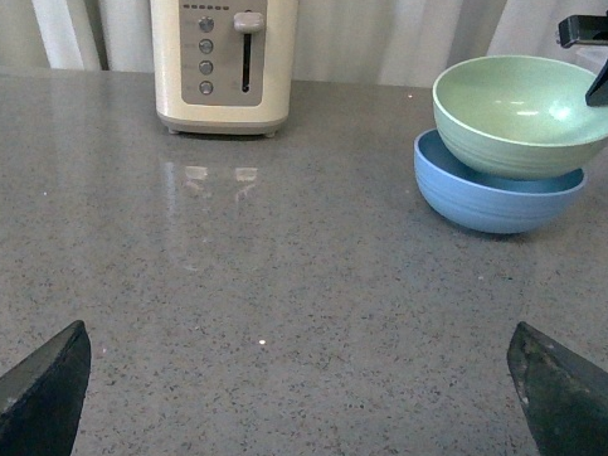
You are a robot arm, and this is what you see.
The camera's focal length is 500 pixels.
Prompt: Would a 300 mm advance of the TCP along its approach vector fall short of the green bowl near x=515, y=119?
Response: Yes.

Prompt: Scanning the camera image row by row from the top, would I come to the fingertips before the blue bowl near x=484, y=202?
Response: No.

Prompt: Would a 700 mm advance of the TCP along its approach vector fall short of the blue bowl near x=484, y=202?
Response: No.

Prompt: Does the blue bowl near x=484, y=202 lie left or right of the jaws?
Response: Right!

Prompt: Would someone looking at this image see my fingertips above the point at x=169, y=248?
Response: No.

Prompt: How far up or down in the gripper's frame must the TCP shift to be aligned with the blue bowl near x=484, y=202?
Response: The gripper's vertical error to the blue bowl near x=484, y=202, expressed in its own frame, is 10.5 cm down.

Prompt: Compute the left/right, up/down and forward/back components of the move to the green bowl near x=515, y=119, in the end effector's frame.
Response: It's 23.7 cm to the right, 6.8 cm down and 36.9 cm forward.

